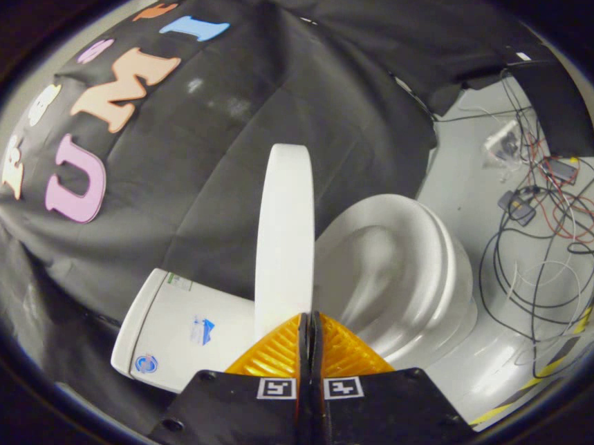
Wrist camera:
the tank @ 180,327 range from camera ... 365 mm
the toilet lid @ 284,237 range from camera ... 147 mm
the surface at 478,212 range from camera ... 513 mm
